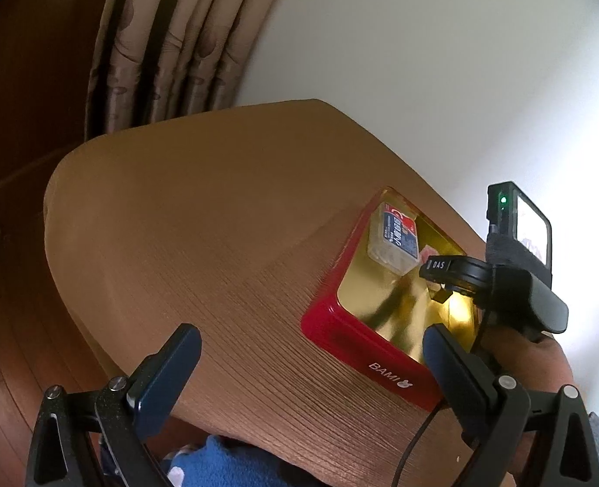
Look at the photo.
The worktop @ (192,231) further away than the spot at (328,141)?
No
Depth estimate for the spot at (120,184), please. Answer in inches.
About 10.1 in
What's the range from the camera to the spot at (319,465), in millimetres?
About 176 mm
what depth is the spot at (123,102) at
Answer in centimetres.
About 51.8 cm
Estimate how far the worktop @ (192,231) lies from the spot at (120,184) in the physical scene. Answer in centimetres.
About 11.3 cm
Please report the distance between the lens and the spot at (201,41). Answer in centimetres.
About 55.0 cm
